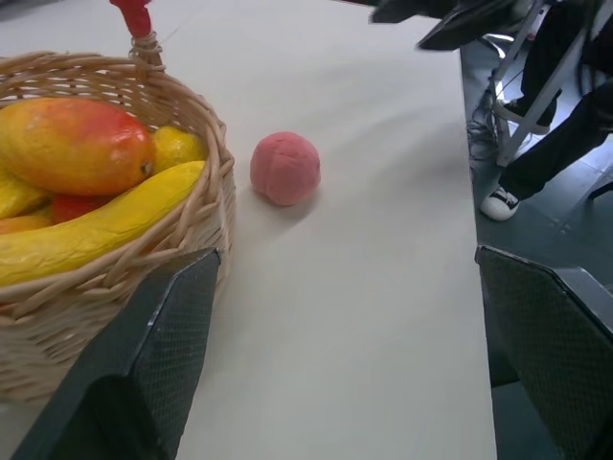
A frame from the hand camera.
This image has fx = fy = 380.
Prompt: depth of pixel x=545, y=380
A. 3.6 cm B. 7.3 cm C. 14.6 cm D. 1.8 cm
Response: B. 7.3 cm

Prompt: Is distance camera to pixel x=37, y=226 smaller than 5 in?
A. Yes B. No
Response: B. No

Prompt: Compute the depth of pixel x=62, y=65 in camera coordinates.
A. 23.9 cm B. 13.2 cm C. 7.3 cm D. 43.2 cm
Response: A. 23.9 cm

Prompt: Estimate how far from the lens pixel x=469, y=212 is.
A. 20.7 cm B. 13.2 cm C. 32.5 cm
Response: C. 32.5 cm

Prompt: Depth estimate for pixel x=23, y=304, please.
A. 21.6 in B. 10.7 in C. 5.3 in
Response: C. 5.3 in

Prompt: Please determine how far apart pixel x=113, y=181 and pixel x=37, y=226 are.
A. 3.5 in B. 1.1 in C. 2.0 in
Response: C. 2.0 in

